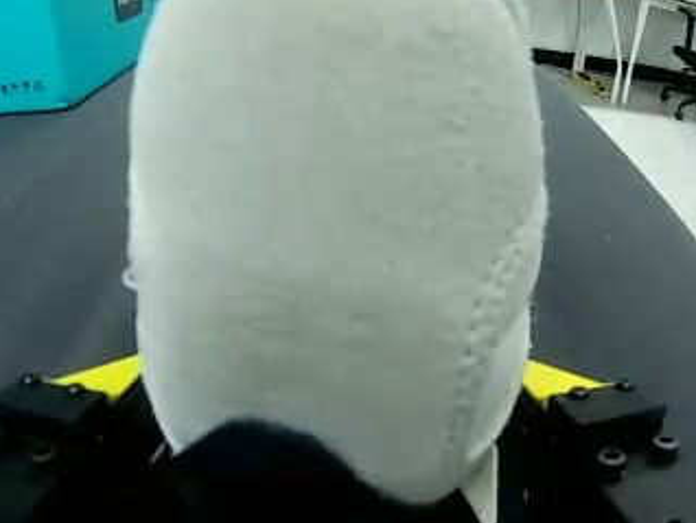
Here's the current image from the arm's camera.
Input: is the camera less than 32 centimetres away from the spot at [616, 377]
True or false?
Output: True
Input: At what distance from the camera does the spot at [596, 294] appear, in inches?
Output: Approx. 6.6 inches
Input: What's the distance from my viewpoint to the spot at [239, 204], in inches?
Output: Approx. 2.1 inches
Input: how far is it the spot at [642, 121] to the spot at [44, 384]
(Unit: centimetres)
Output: Approx. 293.6 centimetres
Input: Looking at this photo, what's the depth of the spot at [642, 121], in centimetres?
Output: Approx. 223.9 centimetres
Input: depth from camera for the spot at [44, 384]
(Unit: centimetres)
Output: Approx. 7.5 centimetres
